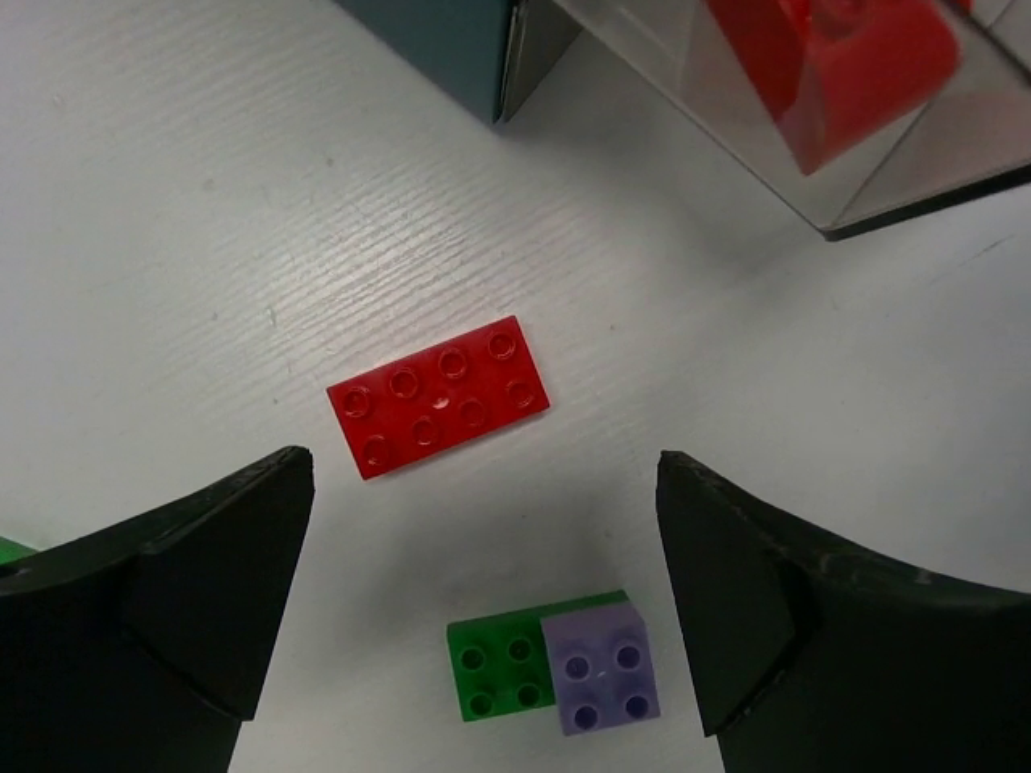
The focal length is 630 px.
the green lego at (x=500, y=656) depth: 0.211 meters
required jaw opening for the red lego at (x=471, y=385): 0.031 meters
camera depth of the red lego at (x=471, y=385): 0.198 meters
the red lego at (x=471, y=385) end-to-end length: 0.063 meters
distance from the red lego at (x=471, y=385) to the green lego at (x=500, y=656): 0.092 meters
